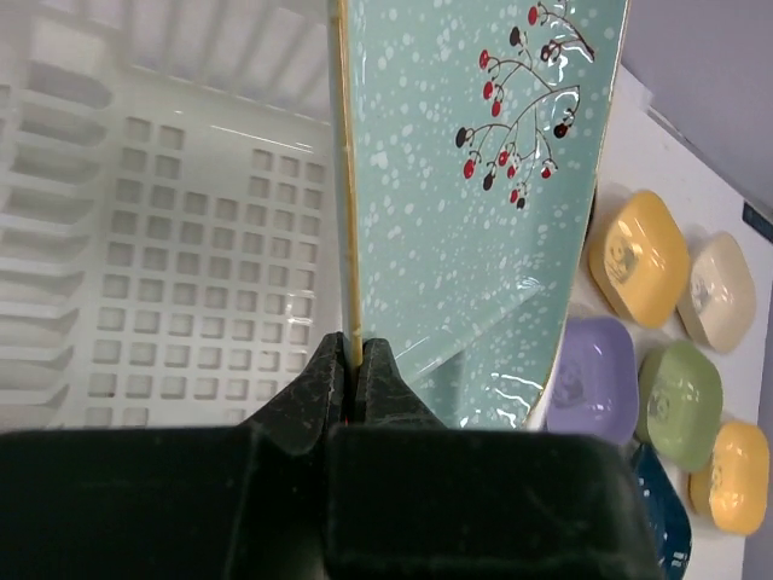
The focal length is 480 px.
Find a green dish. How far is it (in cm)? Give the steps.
Position in the image: (680, 383)
Endpoints: (677, 464), (683, 340)
Size in pixels = √((683 − 677)² + (464 − 340)²) = 124 px
Real size ≈ 15.2 cm
Depth = focal length × real size / size in pixels = 480 × 15.2 / 124 = 58.8 cm
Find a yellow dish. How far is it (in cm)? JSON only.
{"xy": [637, 256], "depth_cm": 58.4}
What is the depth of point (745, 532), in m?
0.62
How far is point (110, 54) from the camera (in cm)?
29.3
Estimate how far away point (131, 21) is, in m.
0.29
